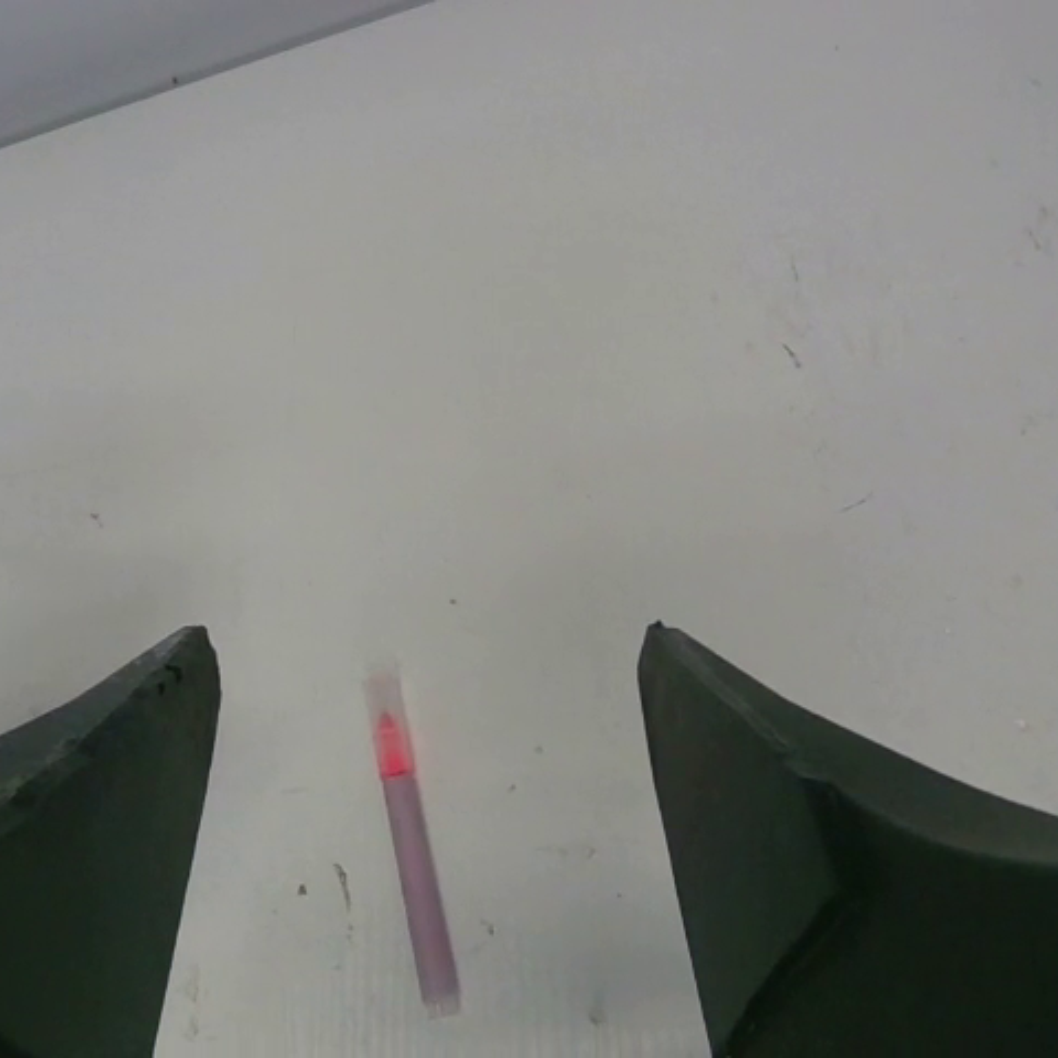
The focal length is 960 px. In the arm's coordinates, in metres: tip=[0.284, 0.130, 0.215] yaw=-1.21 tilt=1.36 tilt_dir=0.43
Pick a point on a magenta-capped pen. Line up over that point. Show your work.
Magenta-capped pen: at (435, 964)
Going straight down, the gripper lands at: (624, 845)
Gap right in the image ≈ -0.064 m
Gap up in the image ≈ -0.037 m
Image right, in the arm's axes = (cos(yaw), sin(yaw)) = (cos(-1.21), sin(-1.21)) = (0.353, -0.936)
Image up, in the arm's axes = (-sin(yaw), cos(yaw)) = (0.936, 0.353)
Move = gap right × image right + gap up × image up = -0.064 × (0.353, -0.936) + (-0.037) × (0.936, 0.353) = (-0.057, 0.047) m
New position = tip + move = (0.284, 0.130) + (-0.057, 0.047) = (0.227, 0.177) m
Distance to move = √((-0.057)² + 0.047²) = 0.074 m
Already lined up (within 0.02 m)? 0.074 ≥ 0.02, so no
